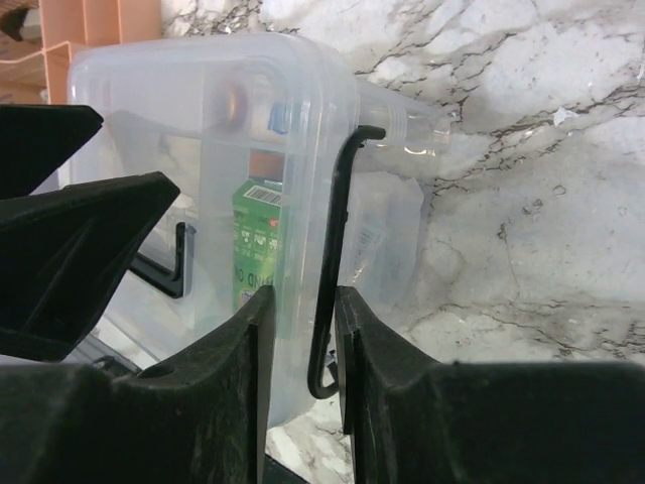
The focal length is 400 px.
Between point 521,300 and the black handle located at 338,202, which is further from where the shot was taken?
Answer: point 521,300
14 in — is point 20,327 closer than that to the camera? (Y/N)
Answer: Y
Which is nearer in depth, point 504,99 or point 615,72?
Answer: point 615,72
